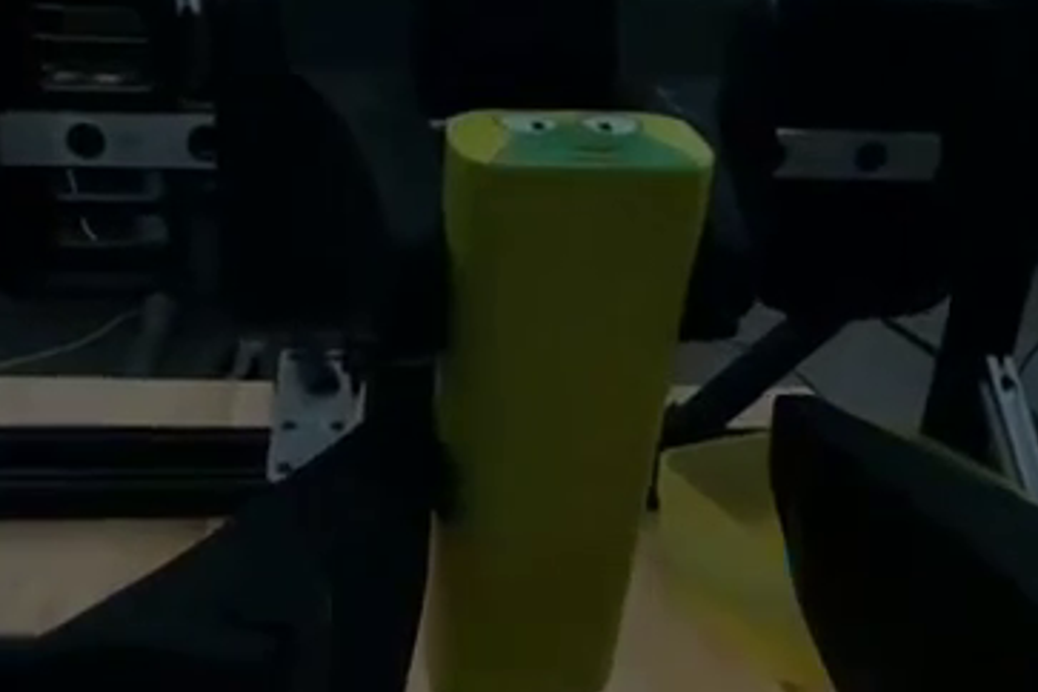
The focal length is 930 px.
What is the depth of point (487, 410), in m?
0.097
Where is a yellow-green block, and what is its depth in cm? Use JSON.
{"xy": [576, 184], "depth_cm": 8.9}
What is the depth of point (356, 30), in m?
0.143
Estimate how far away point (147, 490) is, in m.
0.517
